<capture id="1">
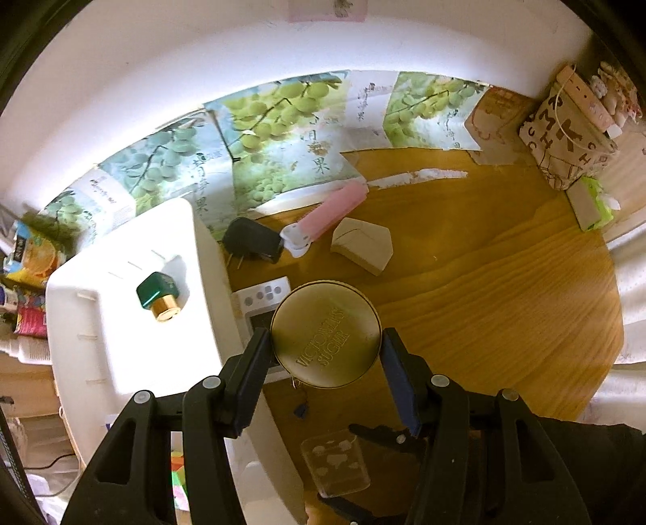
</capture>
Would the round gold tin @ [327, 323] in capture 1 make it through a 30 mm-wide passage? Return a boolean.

False

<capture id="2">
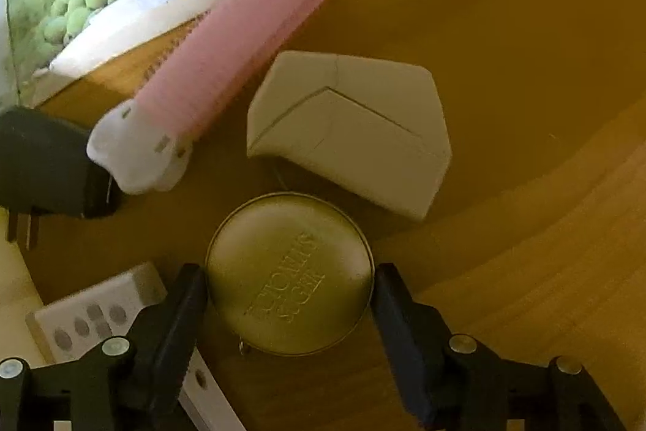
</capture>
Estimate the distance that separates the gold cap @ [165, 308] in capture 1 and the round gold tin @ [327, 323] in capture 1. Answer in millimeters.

188

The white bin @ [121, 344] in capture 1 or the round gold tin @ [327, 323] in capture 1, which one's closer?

round gold tin

